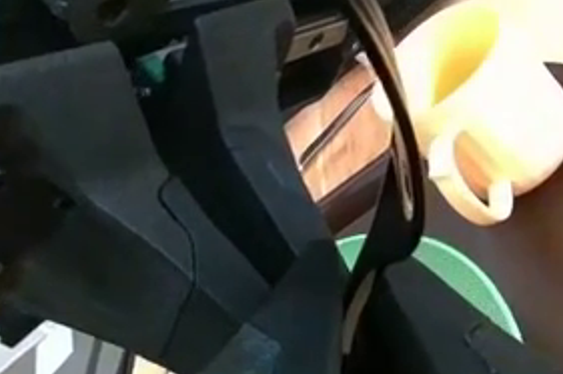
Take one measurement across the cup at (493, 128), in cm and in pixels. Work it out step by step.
Real span ≈ 10.5 cm
Edges: (419, 27), (534, 184)
Span in the image = √((534 - 419)² + (184 - 27)²) = 195 px
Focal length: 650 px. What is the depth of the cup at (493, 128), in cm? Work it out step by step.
Distance = focal length × real span / span in the image = 650 × 10.5 / 195 = 35.0 cm
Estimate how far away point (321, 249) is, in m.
0.100
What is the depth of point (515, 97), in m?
0.343
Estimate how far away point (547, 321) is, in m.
0.300
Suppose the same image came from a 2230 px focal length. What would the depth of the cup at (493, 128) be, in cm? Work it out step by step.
Distance = focal length × real span / span in the image = 2230 × 10.5 / 195 = 120.1 cm
